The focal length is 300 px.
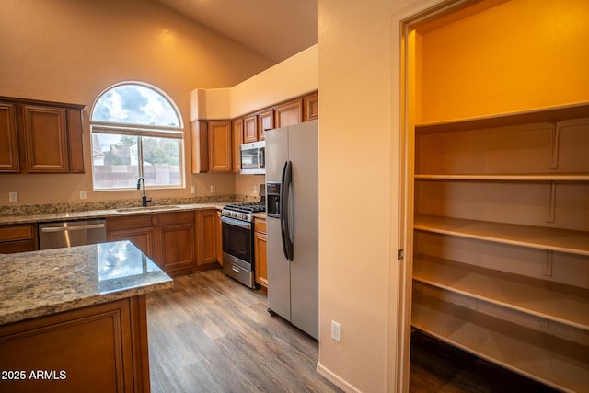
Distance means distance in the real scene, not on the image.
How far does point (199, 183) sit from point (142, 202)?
888 mm

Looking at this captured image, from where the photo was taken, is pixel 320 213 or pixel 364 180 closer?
pixel 364 180

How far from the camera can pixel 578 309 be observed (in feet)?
4.92

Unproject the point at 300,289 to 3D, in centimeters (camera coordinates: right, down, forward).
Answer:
(5, 79, 255)

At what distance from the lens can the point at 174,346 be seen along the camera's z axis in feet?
7.87

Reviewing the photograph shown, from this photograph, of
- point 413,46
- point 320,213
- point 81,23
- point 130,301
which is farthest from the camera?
point 81,23

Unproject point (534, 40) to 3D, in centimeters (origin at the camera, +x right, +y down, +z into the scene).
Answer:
(145, -94, 180)

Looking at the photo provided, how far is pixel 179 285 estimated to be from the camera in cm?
371

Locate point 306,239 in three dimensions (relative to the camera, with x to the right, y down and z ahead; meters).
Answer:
(0.10, 0.36, 2.47)

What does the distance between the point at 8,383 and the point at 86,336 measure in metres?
0.25

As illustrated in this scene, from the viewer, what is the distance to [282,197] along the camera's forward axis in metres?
2.60

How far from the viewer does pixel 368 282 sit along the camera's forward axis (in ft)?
5.70

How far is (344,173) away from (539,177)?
0.97m

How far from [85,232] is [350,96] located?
3196mm

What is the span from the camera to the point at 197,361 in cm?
221

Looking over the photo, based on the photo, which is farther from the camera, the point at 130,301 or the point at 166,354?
the point at 166,354

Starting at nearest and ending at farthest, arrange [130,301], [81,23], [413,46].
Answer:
[130,301] → [413,46] → [81,23]

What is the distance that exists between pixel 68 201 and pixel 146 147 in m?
1.19

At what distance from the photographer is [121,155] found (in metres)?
4.16

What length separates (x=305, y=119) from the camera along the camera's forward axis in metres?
3.15

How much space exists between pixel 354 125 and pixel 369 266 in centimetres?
83

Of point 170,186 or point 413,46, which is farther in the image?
point 170,186

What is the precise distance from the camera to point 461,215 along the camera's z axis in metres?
2.18
